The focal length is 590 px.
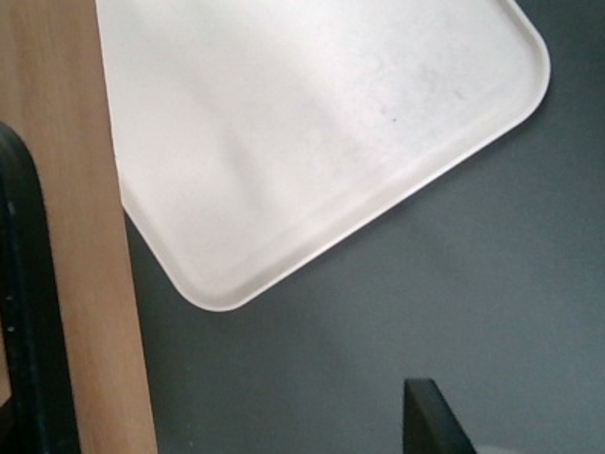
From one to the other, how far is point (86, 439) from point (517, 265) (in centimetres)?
26.7

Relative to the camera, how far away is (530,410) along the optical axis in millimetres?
372

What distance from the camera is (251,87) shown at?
14.69 inches

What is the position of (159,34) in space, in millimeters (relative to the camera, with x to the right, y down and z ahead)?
(-95, -129, 380)

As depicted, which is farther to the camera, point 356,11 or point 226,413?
point 226,413

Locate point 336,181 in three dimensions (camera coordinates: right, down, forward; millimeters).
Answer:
(21, -29, 372)

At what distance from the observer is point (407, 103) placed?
0.356m

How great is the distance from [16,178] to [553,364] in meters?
0.336

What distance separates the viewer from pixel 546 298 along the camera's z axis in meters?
0.359

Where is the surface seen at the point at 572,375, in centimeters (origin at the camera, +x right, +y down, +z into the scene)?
(15.8, 8.7, 36.4)

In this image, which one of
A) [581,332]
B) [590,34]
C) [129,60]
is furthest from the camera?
[129,60]

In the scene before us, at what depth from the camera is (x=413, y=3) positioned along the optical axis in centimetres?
34.6

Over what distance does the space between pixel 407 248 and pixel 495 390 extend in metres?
0.102

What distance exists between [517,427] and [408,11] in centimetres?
26.0

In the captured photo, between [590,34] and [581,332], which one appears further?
[581,332]

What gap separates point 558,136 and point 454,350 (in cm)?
14.2

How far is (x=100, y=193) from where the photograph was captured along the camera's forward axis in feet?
0.677

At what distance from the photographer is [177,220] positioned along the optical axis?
1.304ft

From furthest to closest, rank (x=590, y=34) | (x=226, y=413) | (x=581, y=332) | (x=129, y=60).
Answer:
(x=226, y=413)
(x=129, y=60)
(x=581, y=332)
(x=590, y=34)

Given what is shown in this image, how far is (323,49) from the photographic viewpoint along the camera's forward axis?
361 mm

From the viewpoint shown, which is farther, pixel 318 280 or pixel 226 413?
pixel 226 413

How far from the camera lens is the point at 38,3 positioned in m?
0.185

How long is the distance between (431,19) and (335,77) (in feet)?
0.215
